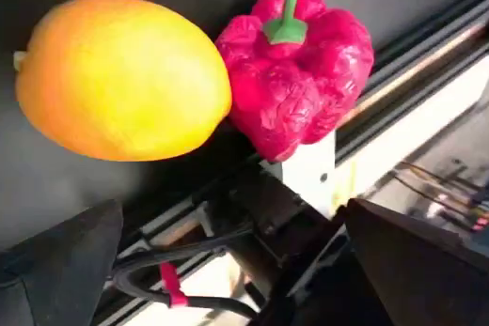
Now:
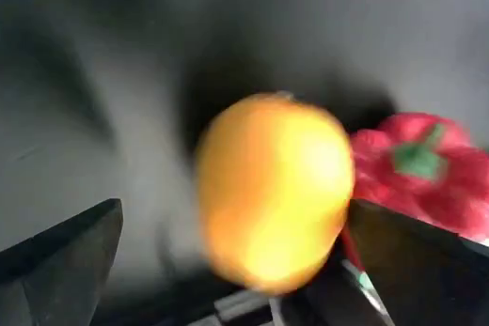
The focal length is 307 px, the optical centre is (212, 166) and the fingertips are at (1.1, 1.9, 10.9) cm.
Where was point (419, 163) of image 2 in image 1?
[290, 30]
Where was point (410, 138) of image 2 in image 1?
[278, 12]
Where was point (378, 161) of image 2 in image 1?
[255, 39]
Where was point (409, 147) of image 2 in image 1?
[278, 20]
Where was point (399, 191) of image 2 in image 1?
[276, 60]
